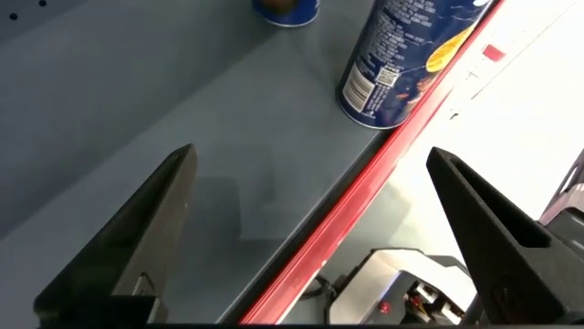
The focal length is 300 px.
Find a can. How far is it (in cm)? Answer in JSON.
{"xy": [416, 31], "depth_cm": 16.7}
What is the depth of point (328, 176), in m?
0.224
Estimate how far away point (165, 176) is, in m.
0.103
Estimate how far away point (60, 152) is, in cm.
21.5
